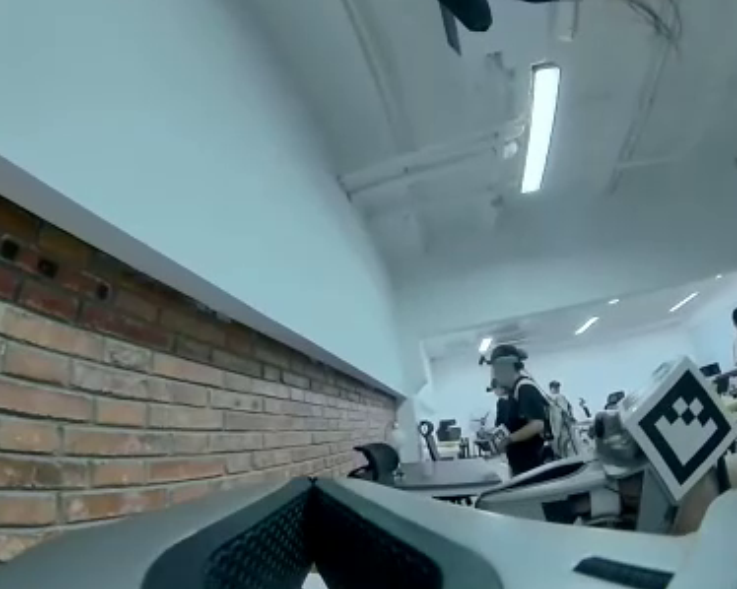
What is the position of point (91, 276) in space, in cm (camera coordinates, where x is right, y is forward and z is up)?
(-53.9, 44.0, 5.2)

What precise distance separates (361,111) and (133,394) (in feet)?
7.512

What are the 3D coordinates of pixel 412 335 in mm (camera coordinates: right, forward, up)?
(525, 3476, -480)

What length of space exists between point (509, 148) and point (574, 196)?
2126 mm

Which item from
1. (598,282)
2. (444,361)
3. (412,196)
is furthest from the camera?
(444,361)

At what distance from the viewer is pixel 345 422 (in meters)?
1.607

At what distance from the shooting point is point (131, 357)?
1.603 feet

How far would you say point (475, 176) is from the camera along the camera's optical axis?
2.787 m

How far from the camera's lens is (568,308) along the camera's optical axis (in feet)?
10.511

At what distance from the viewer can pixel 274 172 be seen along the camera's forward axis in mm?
1112

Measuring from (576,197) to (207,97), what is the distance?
4242 millimetres

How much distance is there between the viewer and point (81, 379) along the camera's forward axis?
372 mm

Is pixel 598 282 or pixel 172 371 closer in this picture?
pixel 172 371

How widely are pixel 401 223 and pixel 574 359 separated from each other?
3606mm

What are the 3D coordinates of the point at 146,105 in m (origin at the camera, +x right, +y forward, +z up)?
(-0.471, 0.506, 0.444)

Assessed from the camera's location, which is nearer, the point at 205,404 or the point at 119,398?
the point at 119,398

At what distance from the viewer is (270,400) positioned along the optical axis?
95.5 centimetres

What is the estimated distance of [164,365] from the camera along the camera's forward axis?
0.569 metres

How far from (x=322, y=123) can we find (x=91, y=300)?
2135 mm

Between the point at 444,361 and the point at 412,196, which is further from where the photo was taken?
the point at 444,361

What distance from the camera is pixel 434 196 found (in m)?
3.007

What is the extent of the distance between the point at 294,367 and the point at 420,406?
2.544 meters

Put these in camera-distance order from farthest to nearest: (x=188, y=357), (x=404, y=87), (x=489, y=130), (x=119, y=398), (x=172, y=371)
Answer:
(x=404, y=87) > (x=489, y=130) > (x=188, y=357) > (x=172, y=371) > (x=119, y=398)
